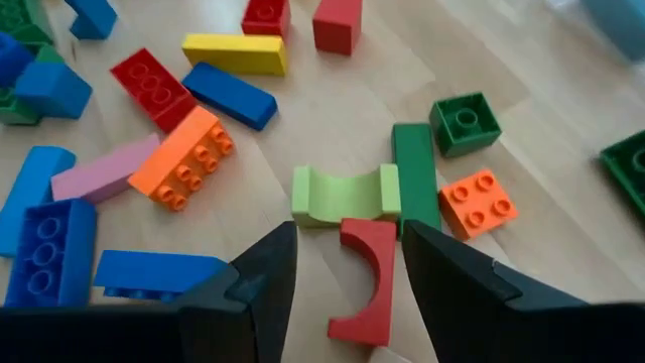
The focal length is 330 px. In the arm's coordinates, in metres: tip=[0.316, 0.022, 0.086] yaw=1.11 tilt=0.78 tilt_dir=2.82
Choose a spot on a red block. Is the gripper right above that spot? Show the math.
Red block: at (166, 101)
Where the gripper would land: (363, 276)
Offset right in the image ≈ -0.131 m
Offset up in the image ≈ 0.115 m
Image right, in the arm's axes = (cos(yaw), sin(yaw)) = (cos(1.11), sin(1.11)) = (0.445, 0.896)
Image up, in the arm's axes = (-sin(yaw), cos(yaw)) = (-0.896, 0.445)
Move = offset right × image right + offset up × image up = -0.131 × (0.445, 0.896) + 0.115 × (-0.896, 0.445) = (-0.161, -0.066) m
Target = tip + move = (0.316, 0.022) + (-0.161, -0.066) = (0.155, -0.044) m
Distance to move = √((-0.161)² + (-0.066)²) = 0.174 m
Lined up (within 0.02 m)? 0.174 ≥ 0.02, so no
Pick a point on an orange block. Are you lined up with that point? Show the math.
Orange block: at (184, 159)
Where the gripper would land: (363, 276)
Offset right in the image ≈ -0.105 m
Offset up in the image ≈ 0.065 m
Image right, in the arm's axes = (cos(yaw), sin(yaw)) = (cos(1.11), sin(1.11)) = (0.445, 0.896)
Image up, in the arm's axes = (-sin(yaw), cos(yaw)) = (-0.896, 0.445)
Move = offset right × image right + offset up × image up = -0.105 × (0.445, 0.896) + 0.065 × (-0.896, 0.445) = (-0.105, -0.065) m
Target = tip + move = (0.316, 0.022) + (-0.105, -0.065) = (0.211, -0.043) m
Distance to move = √((-0.105)² + (-0.065)²) = 0.123 m
Lined up (within 0.02 m)? 0.123 ≥ 0.02, so no
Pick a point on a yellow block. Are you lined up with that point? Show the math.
Yellow block: at (247, 54)
Where the gripper would land: (363, 276)
Offset right in the image ≈ -0.078 m
Offset up in the image ≈ 0.155 m
Image right, in the arm's axes = (cos(yaw), sin(yaw)) = (cos(1.11), sin(1.11)) = (0.445, 0.896)
Image up, in the arm's axes = (-sin(yaw), cos(yaw)) = (-0.896, 0.445)
Move = offset right × image right + offset up × image up = -0.078 × (0.445, 0.896) + 0.155 × (-0.896, 0.445) = (-0.174, -0.001) m
Target = tip + move = (0.316, 0.022) + (-0.174, -0.001) = (0.142, 0.021) m
Distance to move = √((-0.174)² + (-0.001)²) = 0.174 m
Lined up (within 0.02 m)? 0.174 ≥ 0.02, so no
